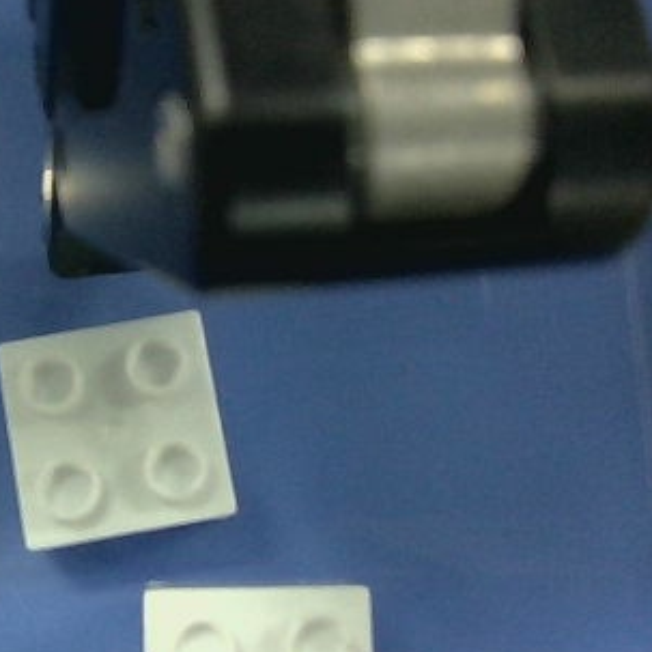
**Is the breadth of the block at [115, 424] smaller than 2 cm? True or false?**
false

**Distance of the block at [115, 424] from the lens?**
approximately 15.0 cm

